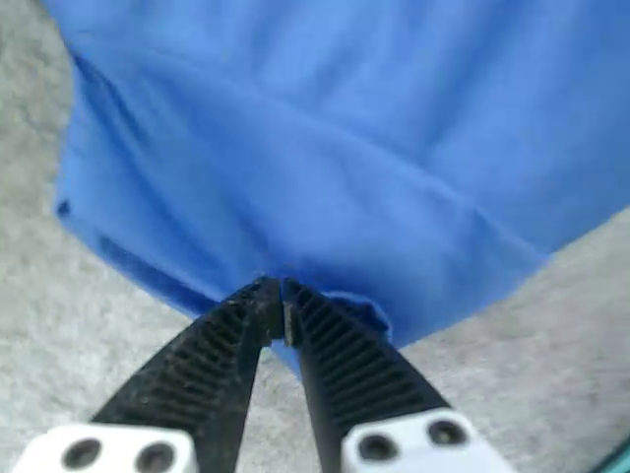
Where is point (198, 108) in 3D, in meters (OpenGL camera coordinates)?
(-0.029, 0.032, -0.118)

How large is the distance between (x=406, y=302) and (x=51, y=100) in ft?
0.379

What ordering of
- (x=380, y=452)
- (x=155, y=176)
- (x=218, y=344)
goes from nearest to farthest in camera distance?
(x=380, y=452) < (x=218, y=344) < (x=155, y=176)

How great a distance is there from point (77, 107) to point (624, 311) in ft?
0.581

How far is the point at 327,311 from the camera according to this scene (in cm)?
11.5

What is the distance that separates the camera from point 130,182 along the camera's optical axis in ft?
0.412

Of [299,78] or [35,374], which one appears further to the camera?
[35,374]

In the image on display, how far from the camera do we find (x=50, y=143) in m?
0.126

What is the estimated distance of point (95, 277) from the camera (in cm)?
14.2

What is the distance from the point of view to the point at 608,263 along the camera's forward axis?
13.9 centimetres

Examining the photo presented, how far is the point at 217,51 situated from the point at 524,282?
112 millimetres

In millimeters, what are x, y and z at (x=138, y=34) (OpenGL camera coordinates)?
(-43, 50, -114)

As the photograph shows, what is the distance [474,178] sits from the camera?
0.124 meters

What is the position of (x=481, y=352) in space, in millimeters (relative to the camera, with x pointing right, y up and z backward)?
(59, -41, -152)

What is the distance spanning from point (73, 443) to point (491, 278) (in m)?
0.112

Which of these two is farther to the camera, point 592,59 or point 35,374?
point 35,374

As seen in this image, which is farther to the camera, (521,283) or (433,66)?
(521,283)

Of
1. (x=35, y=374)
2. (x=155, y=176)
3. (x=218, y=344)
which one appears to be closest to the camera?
(x=218, y=344)

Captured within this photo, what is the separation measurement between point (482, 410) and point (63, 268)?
0.151m

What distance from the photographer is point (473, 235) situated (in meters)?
0.128

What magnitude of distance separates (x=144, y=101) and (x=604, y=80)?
4.76 inches

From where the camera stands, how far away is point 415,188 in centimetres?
12.4

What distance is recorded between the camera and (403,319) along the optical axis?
13.9 centimetres
